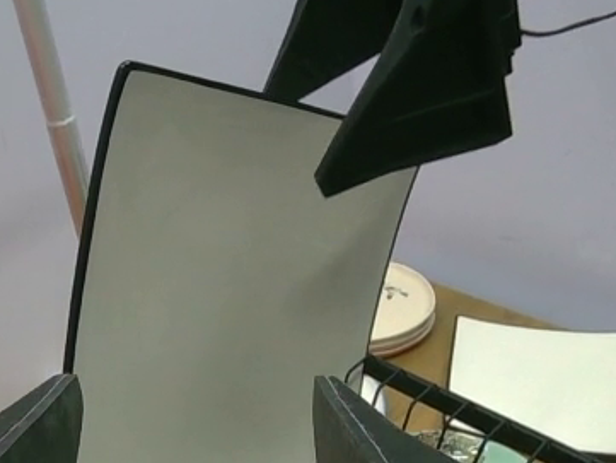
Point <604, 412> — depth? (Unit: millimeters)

715 mm

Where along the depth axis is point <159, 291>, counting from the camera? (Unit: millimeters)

292 mm

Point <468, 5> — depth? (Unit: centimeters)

25.8 cm

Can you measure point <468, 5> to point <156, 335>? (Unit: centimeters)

18.2 cm

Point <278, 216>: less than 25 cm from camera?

nope

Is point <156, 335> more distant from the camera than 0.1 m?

yep

